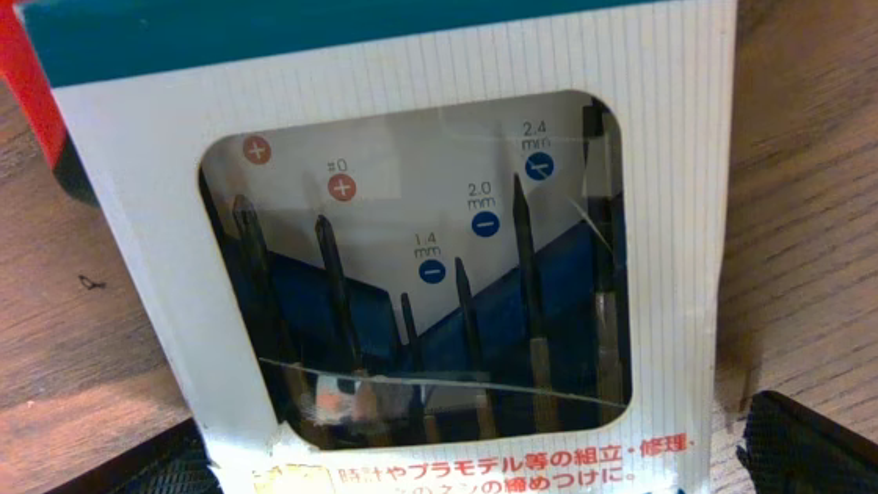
- Identify whether the box at (405, 149) is left or right of the gripper in the image.
- left
- The gripper should point straight at the screwdriver at (544, 406). How far must it move in each in-plane direction?
- right: 0.007 metres, up: 0.021 metres
